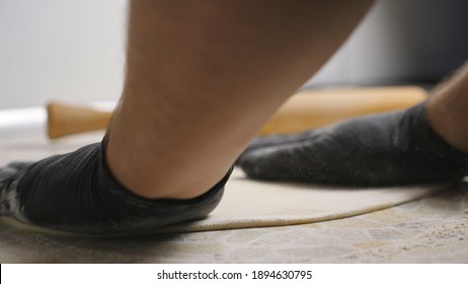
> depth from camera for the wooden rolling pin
~80.7 centimetres
